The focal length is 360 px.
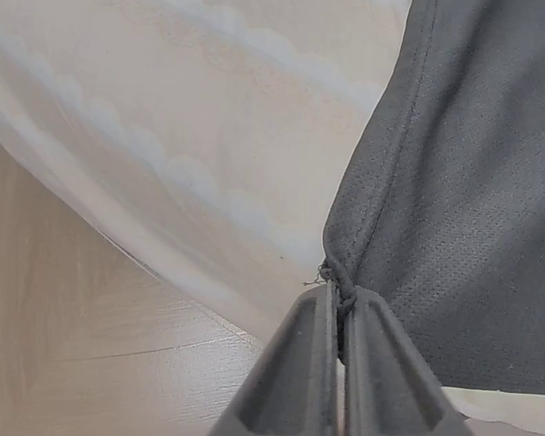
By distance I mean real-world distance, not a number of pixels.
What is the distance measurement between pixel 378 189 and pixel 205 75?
0.09m

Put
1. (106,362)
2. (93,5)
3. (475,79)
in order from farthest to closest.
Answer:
(106,362)
(93,5)
(475,79)

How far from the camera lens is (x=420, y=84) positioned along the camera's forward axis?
0.14 m

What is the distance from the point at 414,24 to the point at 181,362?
1.661 ft

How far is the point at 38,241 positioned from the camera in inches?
21.38

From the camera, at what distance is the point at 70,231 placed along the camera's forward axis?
553 mm

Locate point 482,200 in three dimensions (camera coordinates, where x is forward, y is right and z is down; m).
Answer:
(0.127, 0.082, -0.003)

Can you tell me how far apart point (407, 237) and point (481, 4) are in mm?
154

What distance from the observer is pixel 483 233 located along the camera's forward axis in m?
0.12

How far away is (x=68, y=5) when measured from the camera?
168 millimetres

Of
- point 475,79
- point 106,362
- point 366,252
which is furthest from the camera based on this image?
point 106,362

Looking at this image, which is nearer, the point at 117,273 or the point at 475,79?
the point at 475,79

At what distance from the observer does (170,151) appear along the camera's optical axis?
155 millimetres

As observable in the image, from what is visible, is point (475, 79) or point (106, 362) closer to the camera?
point (475, 79)

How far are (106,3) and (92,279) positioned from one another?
0.46 m

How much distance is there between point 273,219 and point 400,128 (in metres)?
0.06

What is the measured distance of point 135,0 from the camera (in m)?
0.17

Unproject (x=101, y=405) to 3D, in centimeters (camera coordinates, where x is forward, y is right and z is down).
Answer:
(48.3, -24.0, 26.8)

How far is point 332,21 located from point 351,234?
117 millimetres

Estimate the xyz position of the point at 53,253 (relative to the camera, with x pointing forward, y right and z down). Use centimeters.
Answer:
(54.0, -33.9, 7.0)

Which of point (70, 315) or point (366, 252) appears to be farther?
point (70, 315)

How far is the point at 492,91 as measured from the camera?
0.14 meters

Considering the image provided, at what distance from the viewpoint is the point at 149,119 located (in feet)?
0.51
